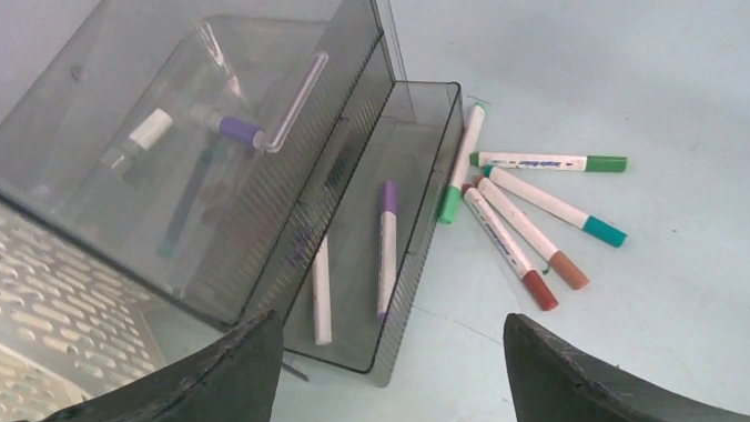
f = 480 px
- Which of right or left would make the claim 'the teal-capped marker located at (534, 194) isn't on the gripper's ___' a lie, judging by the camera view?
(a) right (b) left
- (a)
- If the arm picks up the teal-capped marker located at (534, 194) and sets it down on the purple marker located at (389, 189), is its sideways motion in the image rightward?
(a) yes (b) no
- (b)
